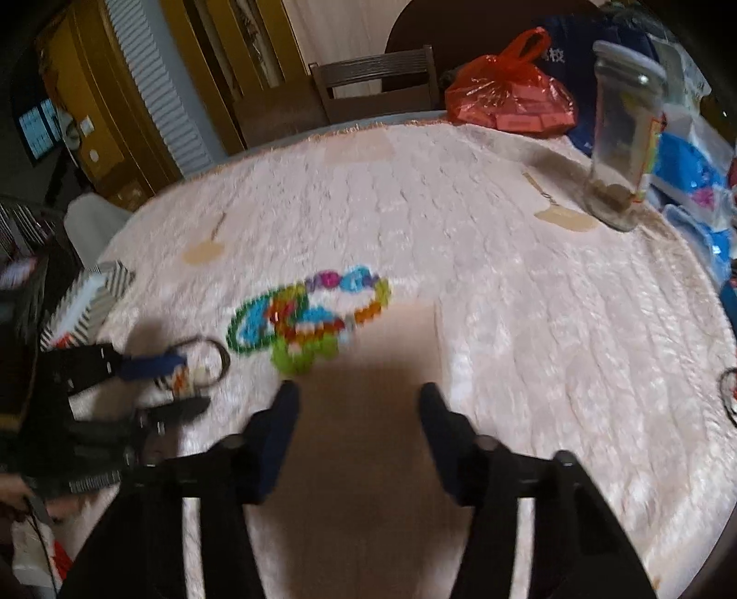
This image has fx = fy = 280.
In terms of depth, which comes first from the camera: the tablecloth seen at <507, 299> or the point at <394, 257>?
The tablecloth seen at <507, 299> is nearer the lens.
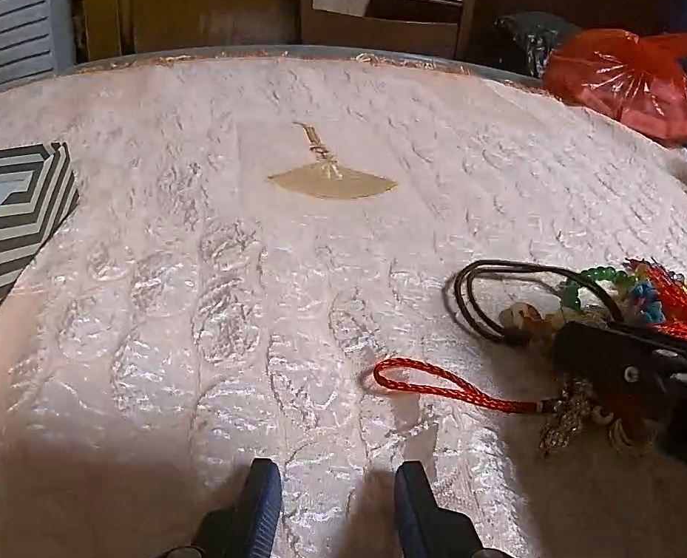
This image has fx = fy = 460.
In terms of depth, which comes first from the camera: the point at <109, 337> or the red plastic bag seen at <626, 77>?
The point at <109, 337> is nearer the lens.
